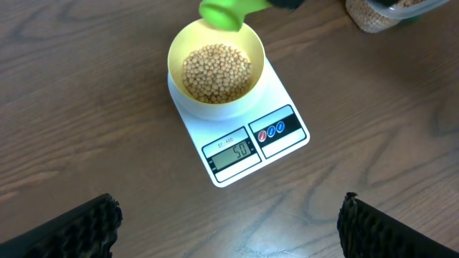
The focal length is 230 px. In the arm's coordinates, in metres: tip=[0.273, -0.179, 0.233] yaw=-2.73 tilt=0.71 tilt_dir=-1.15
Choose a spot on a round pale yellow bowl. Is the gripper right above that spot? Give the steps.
Round pale yellow bowl: at (198, 35)
Spot straight below the gripper: (231, 196)
Error right in the picture ≈ -0.045 m
Error up in the picture ≈ 0.207 m
Picture right, in the arm's axes = (cos(yaw), sin(yaw)) = (cos(-2.73), sin(-2.73)) = (-0.916, -0.400)
Picture up, in the arm's axes = (-sin(yaw), cos(yaw)) = (0.400, -0.916)
Move = error right * picture right + error up * picture up = -0.045 * (-0.916, -0.400) + 0.207 * (0.400, -0.916) = (0.124, -0.172) m
Target = tip + move = (0.273, -0.179) + (0.124, -0.172) = (0.397, -0.351) m
Distance to move = sqrt(0.124^2 + (-0.172)^2) = 0.212 m
Lined up (within 0.02 m)? 0.212 >= 0.02, so no
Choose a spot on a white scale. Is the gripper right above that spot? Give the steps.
White scale: at (241, 142)
Spot straight below the gripper: (231, 196)
Error right in the picture ≈ 0.014 m
Error up in the picture ≈ 0.072 m
Picture right, in the arm's axes = (cos(yaw), sin(yaw)) = (cos(-2.73), sin(-2.73)) = (-0.916, -0.400)
Picture up, in the arm's axes = (-sin(yaw), cos(yaw)) = (0.400, -0.916)
Move = error right * picture right + error up * picture up = 0.014 * (-0.916, -0.400) + 0.072 * (0.400, -0.916) = (0.016, -0.072) m
Target = tip + move = (0.273, -0.179) + (0.016, -0.072) = (0.289, -0.251) m
Distance to move = sqrt(0.016^2 + (-0.072)^2) = 0.074 m
Lined up (within 0.02 m)? 0.074 >= 0.02, so no
